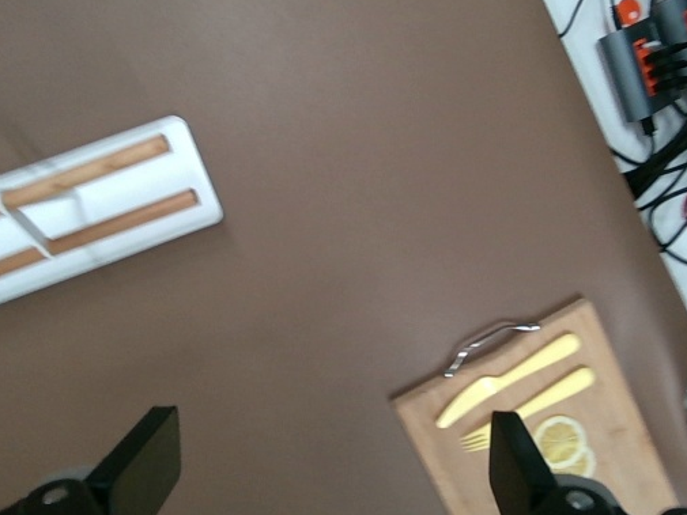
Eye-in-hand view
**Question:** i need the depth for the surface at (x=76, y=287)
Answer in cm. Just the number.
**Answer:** 51.7

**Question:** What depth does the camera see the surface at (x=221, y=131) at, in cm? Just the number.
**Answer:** 50.7

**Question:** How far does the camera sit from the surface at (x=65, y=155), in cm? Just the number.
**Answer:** 49.7

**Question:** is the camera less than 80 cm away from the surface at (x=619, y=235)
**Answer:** yes

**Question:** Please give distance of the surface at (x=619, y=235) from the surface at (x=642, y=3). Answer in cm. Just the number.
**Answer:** 24.5

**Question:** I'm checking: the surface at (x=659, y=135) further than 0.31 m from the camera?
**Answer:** yes

